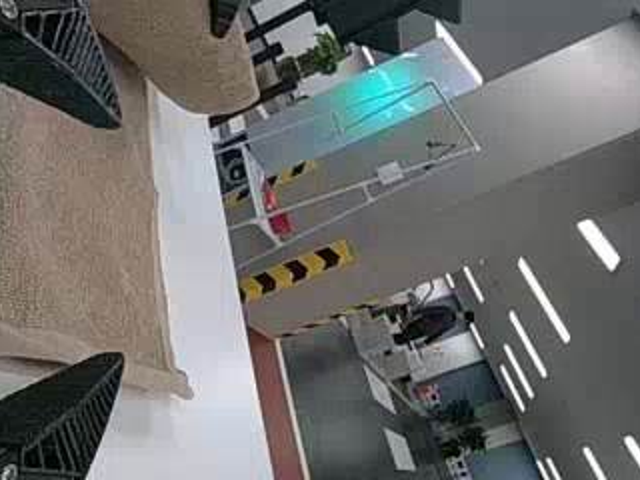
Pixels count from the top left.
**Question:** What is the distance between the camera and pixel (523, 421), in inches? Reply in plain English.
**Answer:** Pixel (523, 421) lies at roughly 504.6 inches from the camera.

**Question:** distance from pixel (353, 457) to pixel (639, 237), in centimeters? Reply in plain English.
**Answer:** A straight line from pixel (353, 457) to pixel (639, 237) would be 298.0 centimeters long.

